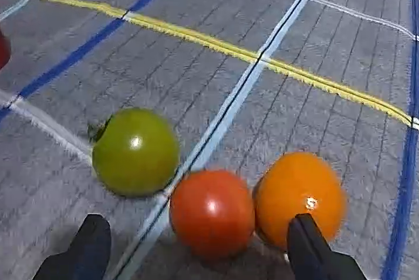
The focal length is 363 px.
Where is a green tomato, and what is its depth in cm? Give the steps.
Pixel: (135, 151)
Opposite edges: (134, 107), (137, 197)
Apparent span = √((137 - 134)² + (197 - 107)²) = 90 px
Real span ≈ 3.8 cm
Distance = focal length · real span / apparent span = 363 · 3.8 / 90 = 15.3 cm
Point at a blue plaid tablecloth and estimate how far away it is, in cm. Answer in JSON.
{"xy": [376, 93], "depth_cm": 21.0}
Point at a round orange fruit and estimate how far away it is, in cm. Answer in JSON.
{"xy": [298, 199], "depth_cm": 12.7}
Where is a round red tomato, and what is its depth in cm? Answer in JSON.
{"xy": [212, 213], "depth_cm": 12.7}
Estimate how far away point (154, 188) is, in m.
0.15
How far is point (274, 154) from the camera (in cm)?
17.7
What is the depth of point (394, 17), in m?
0.28
